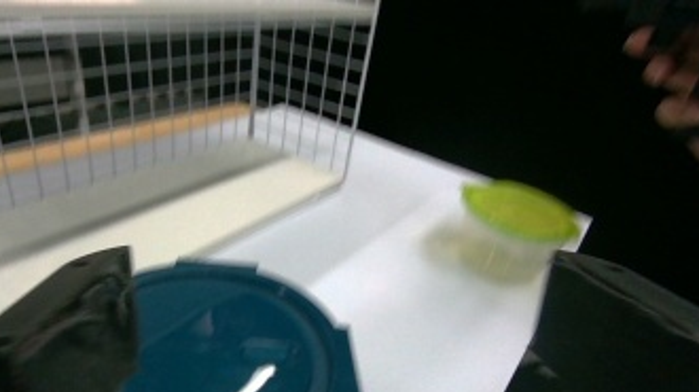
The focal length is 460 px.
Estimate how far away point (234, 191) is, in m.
0.485
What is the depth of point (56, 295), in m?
0.072
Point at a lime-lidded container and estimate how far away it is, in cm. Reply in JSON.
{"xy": [520, 223], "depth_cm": 41.0}
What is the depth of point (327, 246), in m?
0.445
